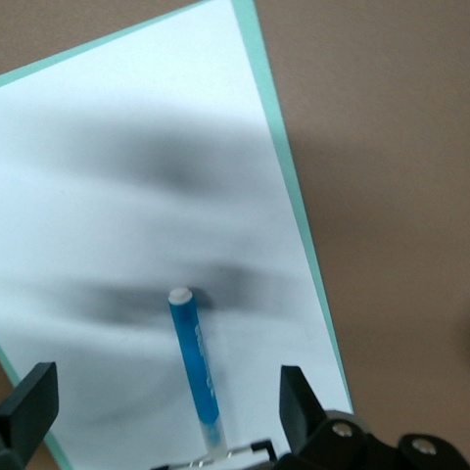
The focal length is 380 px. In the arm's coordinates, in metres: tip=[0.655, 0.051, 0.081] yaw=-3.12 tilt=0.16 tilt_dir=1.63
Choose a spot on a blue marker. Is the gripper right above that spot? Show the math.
Blue marker: pixel (182, 305)
Spot straight below the gripper: (177, 302)
Error right in the picture ≈ 0.003 m
Error up in the picture ≈ -0.002 m
Picture right, in the arm's axes = (cos(yaw), sin(yaw)) = (cos(-3.12), sin(-3.12)) = (-1.000, -0.022)
Picture up, in the arm's axes = (-sin(yaw), cos(yaw)) = (0.022, -1.000)
Move = error right · picture right + error up · picture up = 0.003 · (-1.000, -0.022) + (-0.002) · (0.022, -1.000) = (-0.003, 0.002) m
Target = tip + move = (0.655, 0.051) + (-0.003, 0.002) = (0.652, 0.053) m
Distance to move = √((-0.003)² + 0.002²) = 0.004 m
Lined up (within 0.02 m)? 0.004 < 0.02, so yes
